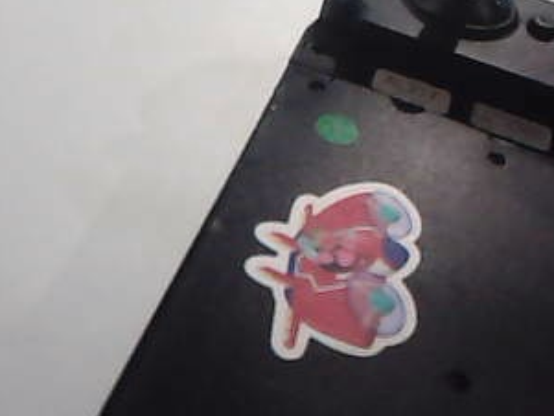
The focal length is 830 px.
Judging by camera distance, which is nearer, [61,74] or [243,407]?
[243,407]

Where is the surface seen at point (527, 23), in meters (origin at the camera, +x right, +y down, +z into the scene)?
(0.068, -0.051, 0.228)

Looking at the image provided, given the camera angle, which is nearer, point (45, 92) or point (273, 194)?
point (273, 194)

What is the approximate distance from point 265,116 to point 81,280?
56mm

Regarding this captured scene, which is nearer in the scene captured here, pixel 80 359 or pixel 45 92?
pixel 80 359

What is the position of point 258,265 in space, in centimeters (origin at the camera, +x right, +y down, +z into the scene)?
(-0.4, 1.1, 16.5)

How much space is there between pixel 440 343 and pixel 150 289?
64 mm

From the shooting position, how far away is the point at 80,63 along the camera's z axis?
22.4cm

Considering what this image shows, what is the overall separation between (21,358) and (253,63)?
0.117m

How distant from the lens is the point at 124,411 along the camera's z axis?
0.136 m

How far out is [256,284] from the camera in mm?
161

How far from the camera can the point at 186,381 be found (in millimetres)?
143

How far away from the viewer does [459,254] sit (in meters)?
0.180

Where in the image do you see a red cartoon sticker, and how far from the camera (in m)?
(339, 267), 0.169 m

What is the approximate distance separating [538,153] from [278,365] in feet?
0.319

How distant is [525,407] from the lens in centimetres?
15.7

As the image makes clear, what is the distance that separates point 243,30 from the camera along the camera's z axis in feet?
0.842

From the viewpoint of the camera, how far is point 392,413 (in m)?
0.149
